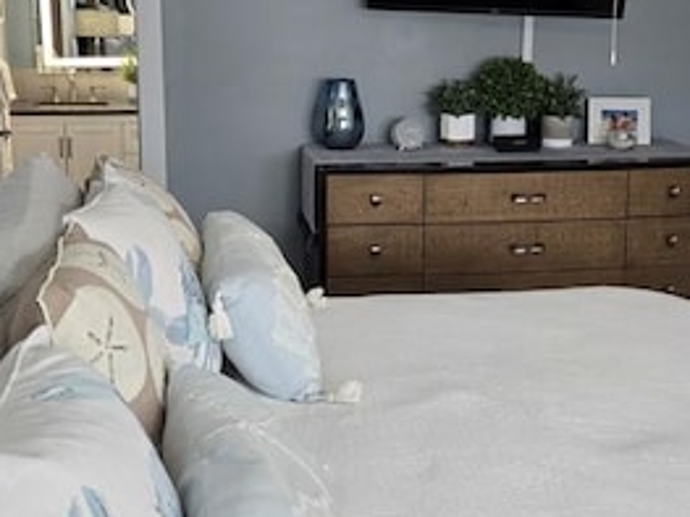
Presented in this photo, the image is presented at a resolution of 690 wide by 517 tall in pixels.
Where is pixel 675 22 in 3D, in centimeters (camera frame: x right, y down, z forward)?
(136, -97, 428)

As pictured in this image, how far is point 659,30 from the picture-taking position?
428cm

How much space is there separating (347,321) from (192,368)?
2.91 ft

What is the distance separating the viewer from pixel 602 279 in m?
3.98

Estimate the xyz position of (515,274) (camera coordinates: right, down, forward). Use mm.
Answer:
(628, 55, 3919)

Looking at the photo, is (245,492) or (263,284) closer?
(245,492)

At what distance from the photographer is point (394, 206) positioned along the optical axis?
379cm

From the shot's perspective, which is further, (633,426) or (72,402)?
(633,426)

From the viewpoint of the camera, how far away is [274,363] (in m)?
2.11

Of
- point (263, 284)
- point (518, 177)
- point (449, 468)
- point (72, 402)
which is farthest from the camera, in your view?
point (518, 177)

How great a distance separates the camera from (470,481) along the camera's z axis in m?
1.78

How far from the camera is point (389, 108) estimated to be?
4217 mm

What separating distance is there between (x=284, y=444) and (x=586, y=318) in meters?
1.31

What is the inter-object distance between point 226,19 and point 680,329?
2225 millimetres

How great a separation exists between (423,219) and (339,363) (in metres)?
1.57

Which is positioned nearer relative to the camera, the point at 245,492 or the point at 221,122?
the point at 245,492

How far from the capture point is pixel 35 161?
2.48 metres

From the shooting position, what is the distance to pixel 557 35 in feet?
13.9

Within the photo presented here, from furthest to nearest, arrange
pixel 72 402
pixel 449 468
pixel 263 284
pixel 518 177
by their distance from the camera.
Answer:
pixel 518 177 → pixel 263 284 → pixel 449 468 → pixel 72 402

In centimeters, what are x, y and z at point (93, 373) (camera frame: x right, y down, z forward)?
(-31, 14, 134)

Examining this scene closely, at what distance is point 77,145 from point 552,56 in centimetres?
292

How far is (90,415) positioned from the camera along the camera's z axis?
1.19 meters

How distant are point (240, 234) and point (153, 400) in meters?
0.85
